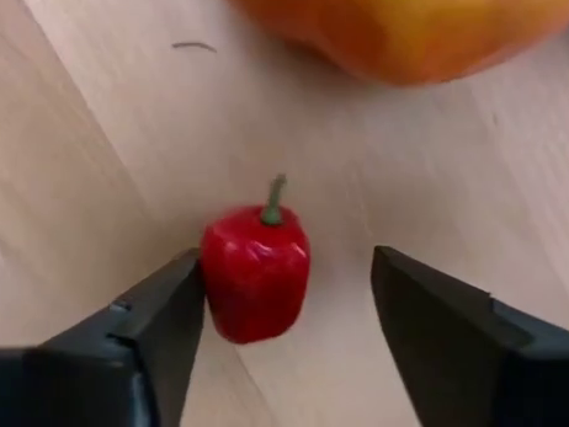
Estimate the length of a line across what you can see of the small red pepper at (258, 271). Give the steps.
Actual span ≈ 3.3 cm
Endpoints: (241, 208), (276, 336)
Span in pixels = √((276 - 241)² + (336 - 208)²) = 133 px
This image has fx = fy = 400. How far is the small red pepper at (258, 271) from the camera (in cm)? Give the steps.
Distance from the camera = focal length × actual span / span in pixels = 400 × 3.3 / 133 = 9.9 cm
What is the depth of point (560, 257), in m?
0.107
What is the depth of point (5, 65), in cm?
11.1
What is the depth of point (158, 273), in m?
0.087
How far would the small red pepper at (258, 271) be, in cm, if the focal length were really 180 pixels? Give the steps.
Distance from the camera = focal length × actual span / span in pixels = 180 × 3.3 / 133 = 4.5 cm
